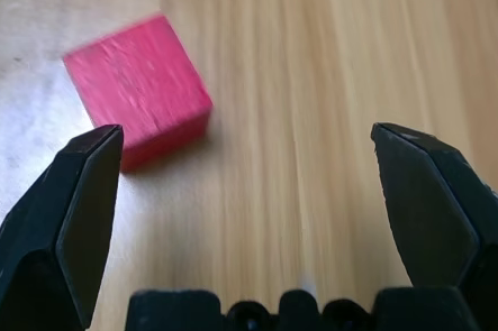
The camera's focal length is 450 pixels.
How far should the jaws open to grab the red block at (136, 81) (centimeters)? 3.7
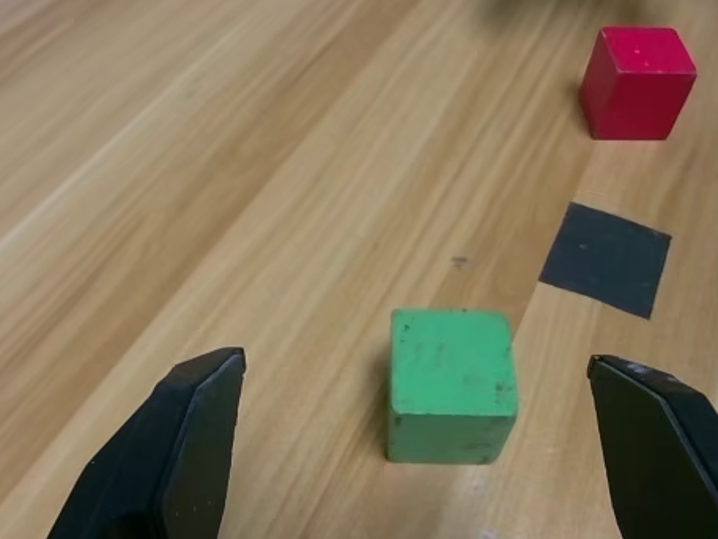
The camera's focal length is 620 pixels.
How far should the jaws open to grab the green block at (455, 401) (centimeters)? 3.9
